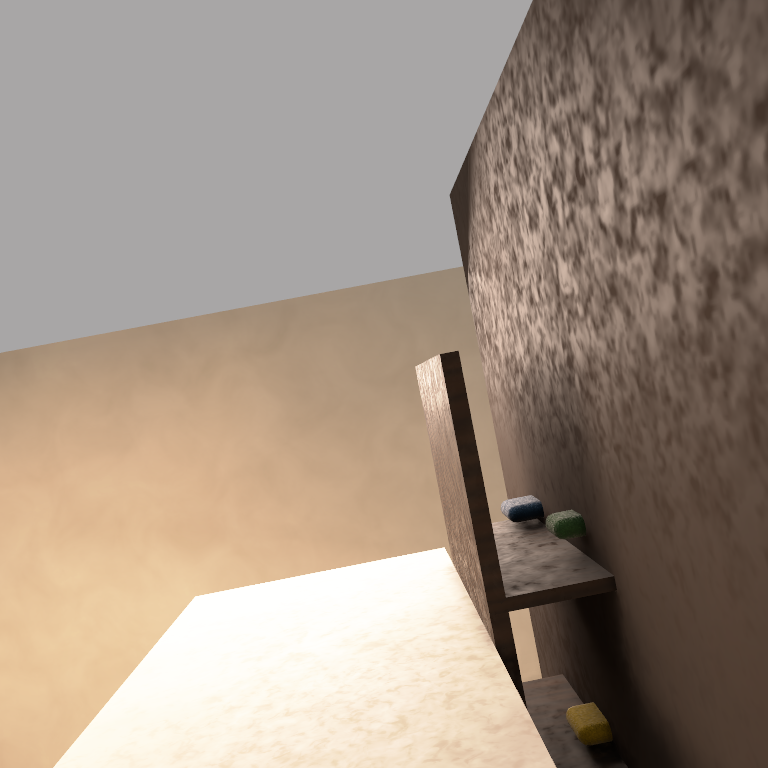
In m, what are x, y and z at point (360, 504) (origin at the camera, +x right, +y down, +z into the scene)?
(-0.144, 0.739, 4.506)

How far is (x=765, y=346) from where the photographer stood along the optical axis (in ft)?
2.614

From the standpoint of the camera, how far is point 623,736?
1.694 meters

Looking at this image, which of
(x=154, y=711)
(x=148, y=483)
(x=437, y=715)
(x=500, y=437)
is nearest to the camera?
(x=437, y=715)

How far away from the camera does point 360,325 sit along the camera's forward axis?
4518 mm

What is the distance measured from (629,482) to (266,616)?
3.890ft

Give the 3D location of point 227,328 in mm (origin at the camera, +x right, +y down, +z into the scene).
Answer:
(-958, -340, 4497)

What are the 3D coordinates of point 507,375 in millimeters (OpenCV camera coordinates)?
(377, -26, 2245)

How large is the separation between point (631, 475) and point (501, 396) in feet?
3.663

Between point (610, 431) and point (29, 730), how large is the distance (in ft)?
14.688

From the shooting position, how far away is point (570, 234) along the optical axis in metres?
1.386

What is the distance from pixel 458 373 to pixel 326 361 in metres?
3.035

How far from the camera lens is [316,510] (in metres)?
4.499

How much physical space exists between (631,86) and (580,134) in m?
0.229

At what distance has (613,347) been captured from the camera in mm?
1270

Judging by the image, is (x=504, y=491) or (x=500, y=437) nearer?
(x=500, y=437)

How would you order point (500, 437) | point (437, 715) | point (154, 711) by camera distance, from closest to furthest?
1. point (437, 715)
2. point (154, 711)
3. point (500, 437)

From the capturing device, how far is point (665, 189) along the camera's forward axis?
0.962 m

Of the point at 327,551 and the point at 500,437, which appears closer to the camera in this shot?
the point at 500,437

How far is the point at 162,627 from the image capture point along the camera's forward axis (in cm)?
446.8

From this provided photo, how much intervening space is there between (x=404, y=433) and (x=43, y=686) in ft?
8.755

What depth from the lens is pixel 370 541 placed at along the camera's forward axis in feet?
14.781

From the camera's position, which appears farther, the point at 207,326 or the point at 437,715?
the point at 207,326
